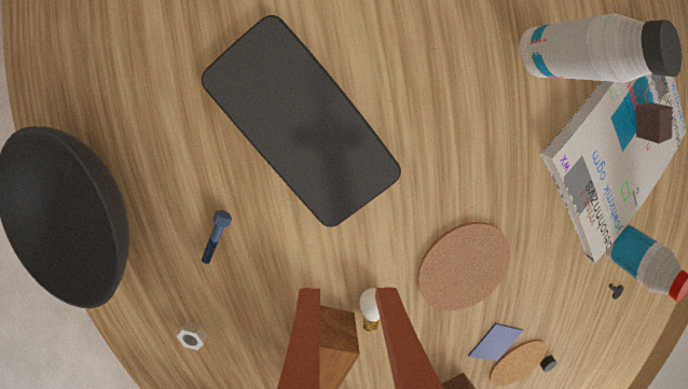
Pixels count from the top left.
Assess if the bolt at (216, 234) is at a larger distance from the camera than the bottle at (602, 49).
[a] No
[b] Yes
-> b
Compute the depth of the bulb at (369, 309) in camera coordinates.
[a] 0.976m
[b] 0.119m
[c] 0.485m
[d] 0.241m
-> d
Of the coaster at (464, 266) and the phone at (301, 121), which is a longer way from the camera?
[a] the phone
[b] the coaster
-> b
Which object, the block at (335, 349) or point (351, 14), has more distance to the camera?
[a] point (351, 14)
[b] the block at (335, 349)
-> b
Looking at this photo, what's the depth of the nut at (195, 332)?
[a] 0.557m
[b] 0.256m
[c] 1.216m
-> b
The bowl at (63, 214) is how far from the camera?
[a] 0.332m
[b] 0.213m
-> b
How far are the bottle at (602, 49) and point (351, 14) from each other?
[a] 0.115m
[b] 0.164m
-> b
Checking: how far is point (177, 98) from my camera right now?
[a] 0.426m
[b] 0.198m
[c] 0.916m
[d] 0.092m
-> b
